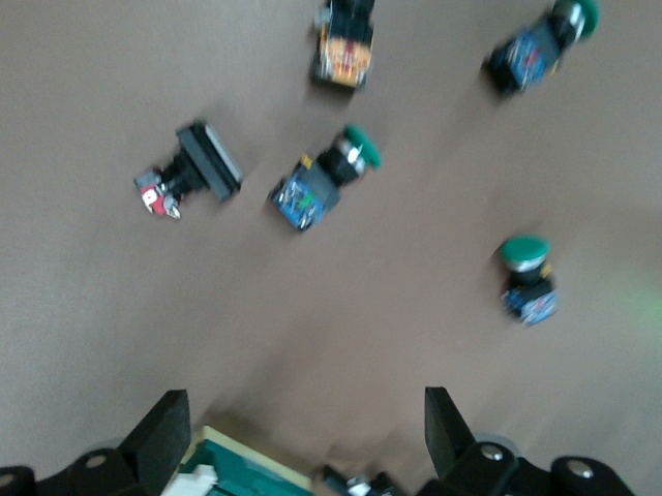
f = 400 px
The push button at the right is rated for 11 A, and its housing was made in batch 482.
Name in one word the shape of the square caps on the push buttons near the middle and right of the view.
Round
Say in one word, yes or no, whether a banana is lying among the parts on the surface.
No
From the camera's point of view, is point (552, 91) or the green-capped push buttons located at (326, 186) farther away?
Point (552, 91)
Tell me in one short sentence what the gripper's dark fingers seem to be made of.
They seem to be made of black plastic with metal screws.
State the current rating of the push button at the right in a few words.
Rated for 11 A
